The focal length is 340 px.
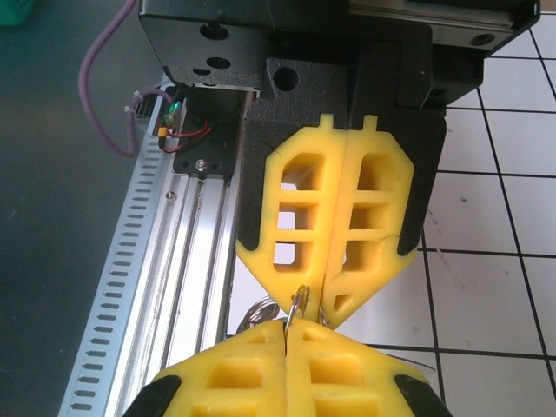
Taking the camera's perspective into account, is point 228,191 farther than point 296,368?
Yes

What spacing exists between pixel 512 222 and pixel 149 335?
1.307ft

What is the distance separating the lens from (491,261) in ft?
1.162

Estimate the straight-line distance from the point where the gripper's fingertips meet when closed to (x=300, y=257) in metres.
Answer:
0.024

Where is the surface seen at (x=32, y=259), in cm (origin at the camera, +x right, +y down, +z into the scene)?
(-26.0, 5.0, 36.0)

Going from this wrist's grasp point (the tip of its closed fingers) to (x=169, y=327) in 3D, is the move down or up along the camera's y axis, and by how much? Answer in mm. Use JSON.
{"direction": "down", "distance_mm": 76}

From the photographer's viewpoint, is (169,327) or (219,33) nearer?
(219,33)

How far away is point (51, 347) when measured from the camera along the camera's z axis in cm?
32.2

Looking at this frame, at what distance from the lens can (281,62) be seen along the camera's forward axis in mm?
83

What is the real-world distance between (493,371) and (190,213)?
334mm

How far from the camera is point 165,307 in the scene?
33.8 cm

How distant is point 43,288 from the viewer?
1.137 feet

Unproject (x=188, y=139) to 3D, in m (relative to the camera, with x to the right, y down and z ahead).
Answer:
(-0.107, -0.088, 0.414)

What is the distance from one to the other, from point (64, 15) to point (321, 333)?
66.0 cm

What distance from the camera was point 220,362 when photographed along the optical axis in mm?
70

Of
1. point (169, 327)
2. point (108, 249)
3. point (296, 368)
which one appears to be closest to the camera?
point (296, 368)

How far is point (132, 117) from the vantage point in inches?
17.13

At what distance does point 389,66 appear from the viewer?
3.23 inches

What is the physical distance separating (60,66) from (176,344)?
0.427 metres

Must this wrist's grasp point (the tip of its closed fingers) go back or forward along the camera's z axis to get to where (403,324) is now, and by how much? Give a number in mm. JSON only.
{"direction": "forward", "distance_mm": 235}

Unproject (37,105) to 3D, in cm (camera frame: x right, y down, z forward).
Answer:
(-32.0, -14.2, 45.3)

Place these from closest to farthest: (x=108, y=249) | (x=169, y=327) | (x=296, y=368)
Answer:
(x=296, y=368), (x=169, y=327), (x=108, y=249)

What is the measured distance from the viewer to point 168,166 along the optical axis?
40.8cm

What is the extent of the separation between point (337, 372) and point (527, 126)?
1.616ft

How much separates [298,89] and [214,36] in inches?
0.99

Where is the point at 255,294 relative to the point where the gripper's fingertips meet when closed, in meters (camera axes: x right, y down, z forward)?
(-0.024, 0.048, 0.248)

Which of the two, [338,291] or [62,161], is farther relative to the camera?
[62,161]
